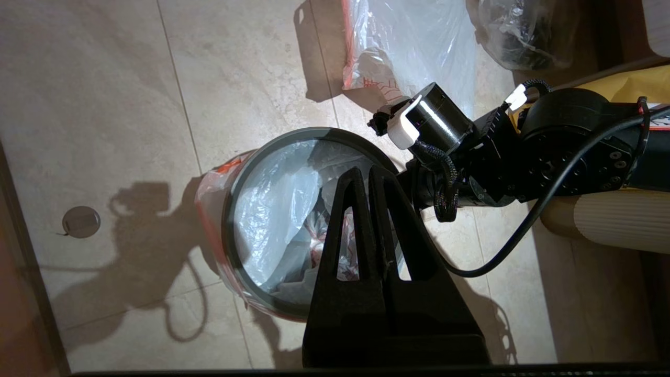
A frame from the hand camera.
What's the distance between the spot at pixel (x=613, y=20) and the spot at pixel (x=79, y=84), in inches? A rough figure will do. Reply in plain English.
A straight line from the spot at pixel (x=613, y=20) to the spot at pixel (x=79, y=84) would be 49 inches long.
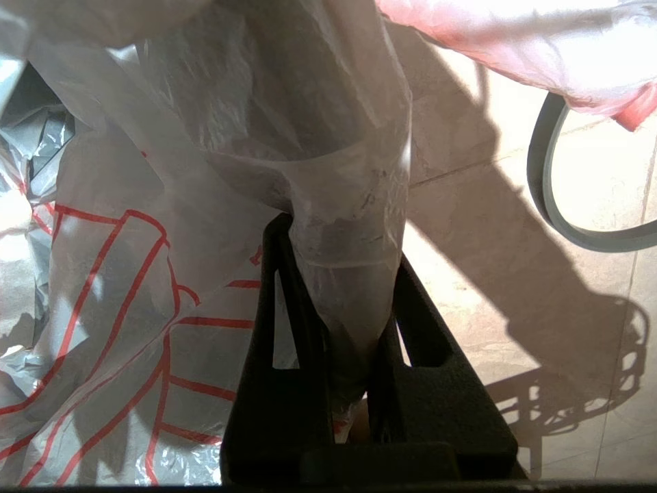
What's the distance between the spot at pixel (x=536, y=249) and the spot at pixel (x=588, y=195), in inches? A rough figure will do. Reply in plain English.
A straight line from the spot at pixel (x=536, y=249) to the spot at pixel (x=588, y=195) would be 3 inches long.
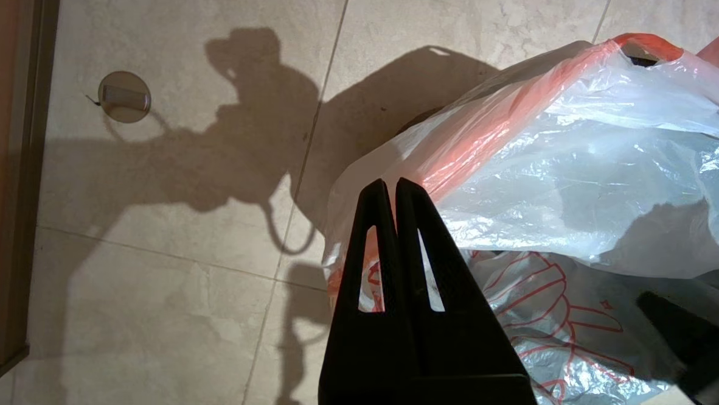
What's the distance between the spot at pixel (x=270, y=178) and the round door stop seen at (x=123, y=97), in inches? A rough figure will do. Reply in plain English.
A straight line from the spot at pixel (x=270, y=178) to the round door stop seen at (x=123, y=97) would be 8 inches long.
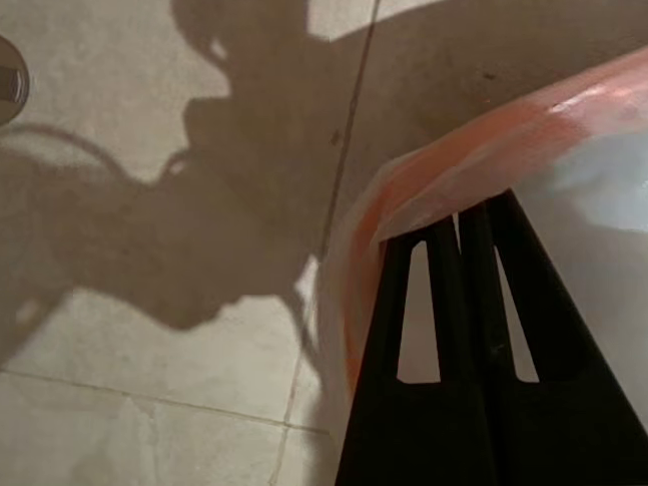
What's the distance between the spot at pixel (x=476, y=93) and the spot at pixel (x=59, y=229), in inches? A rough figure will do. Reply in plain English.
A straight line from the spot at pixel (x=476, y=93) to the spot at pixel (x=59, y=229) would be 11 inches long.
